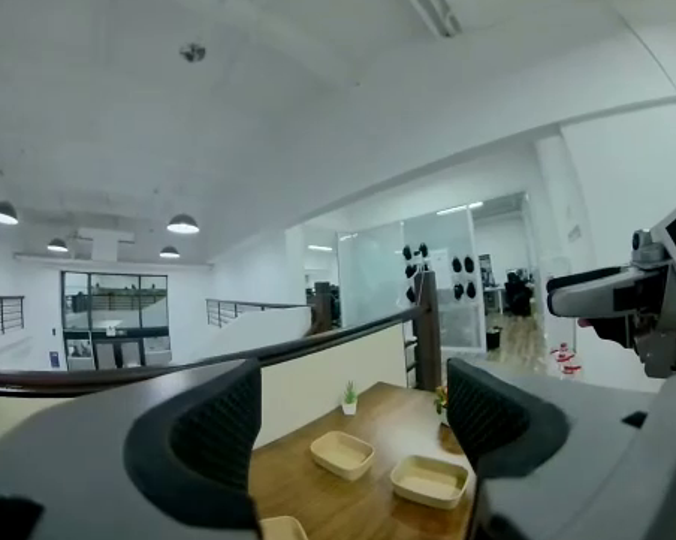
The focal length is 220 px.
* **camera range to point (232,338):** 1.98 m.
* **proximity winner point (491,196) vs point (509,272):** Point (491,196).
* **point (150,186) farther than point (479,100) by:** 2.36 m.
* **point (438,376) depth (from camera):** 1.69 m.
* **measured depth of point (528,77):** 0.95 m.
